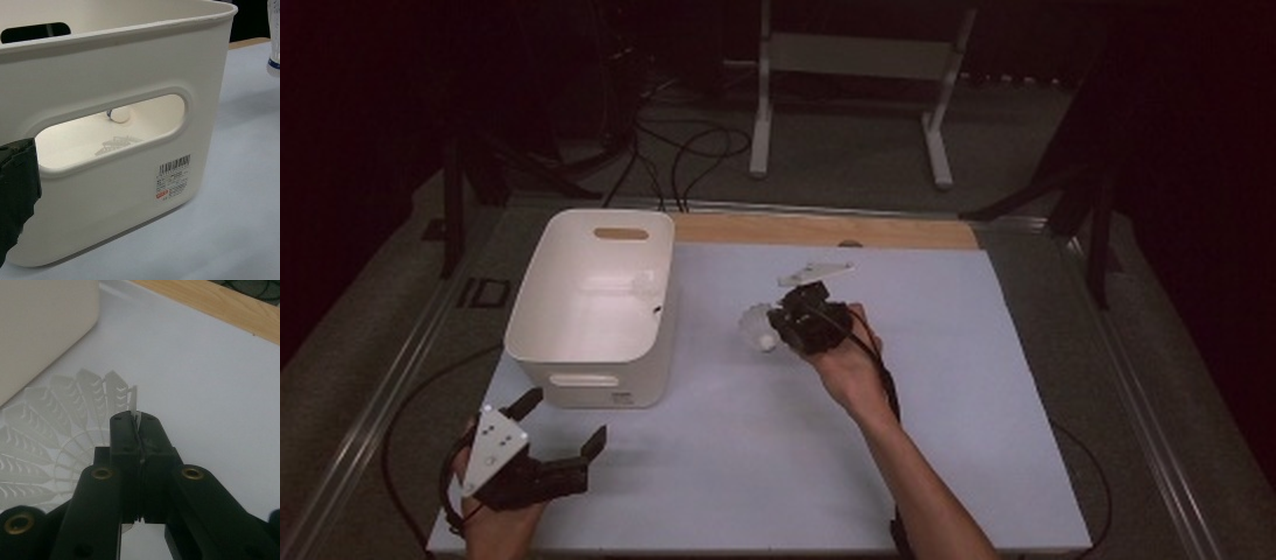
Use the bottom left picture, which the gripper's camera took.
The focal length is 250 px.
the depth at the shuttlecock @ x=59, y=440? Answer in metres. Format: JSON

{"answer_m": 0.163}

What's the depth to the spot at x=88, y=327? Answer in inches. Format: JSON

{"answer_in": 11.2}

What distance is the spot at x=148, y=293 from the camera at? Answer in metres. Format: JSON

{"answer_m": 0.349}

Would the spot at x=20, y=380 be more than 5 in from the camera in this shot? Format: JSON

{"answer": true}

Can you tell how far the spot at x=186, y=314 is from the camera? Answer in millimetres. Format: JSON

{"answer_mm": 330}

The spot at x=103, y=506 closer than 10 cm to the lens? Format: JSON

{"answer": true}

